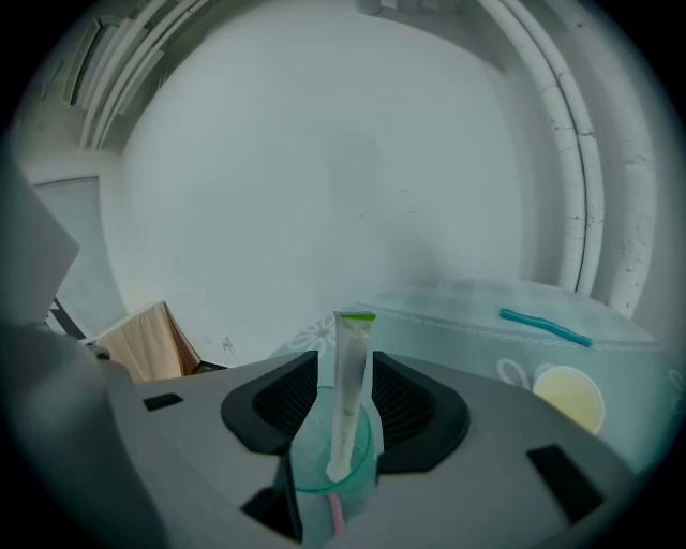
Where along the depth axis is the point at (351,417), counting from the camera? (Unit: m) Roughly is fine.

The depth is 0.11 metres.

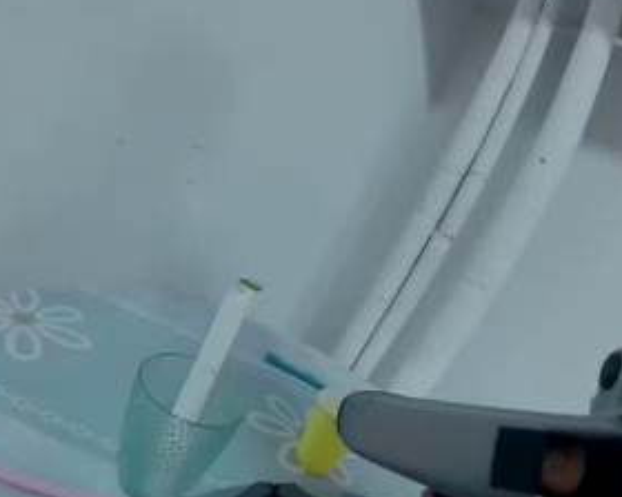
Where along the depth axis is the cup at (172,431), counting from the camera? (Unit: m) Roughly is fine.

The depth is 0.15 metres.

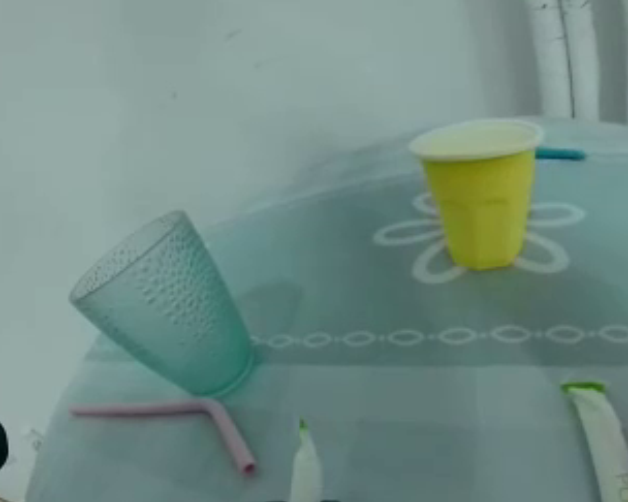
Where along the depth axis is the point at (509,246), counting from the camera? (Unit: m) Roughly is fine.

The depth is 0.18 metres.

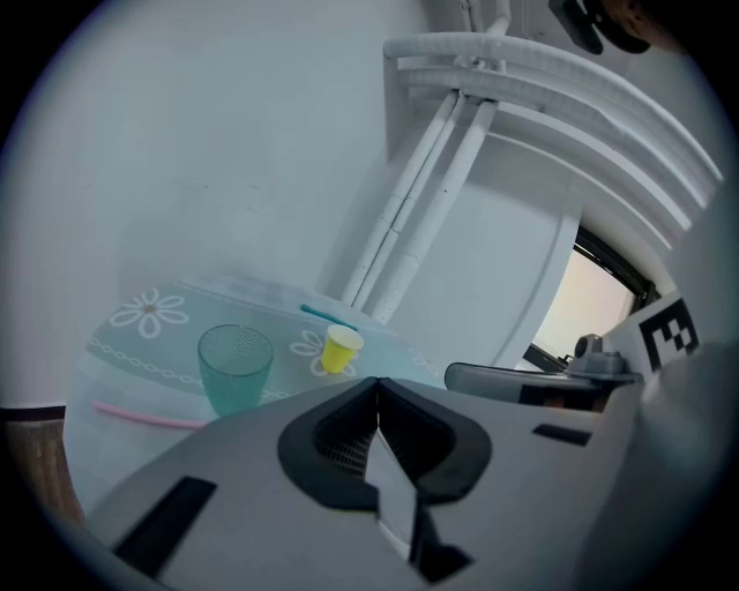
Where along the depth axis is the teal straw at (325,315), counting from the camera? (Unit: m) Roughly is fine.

The depth is 0.52 metres.

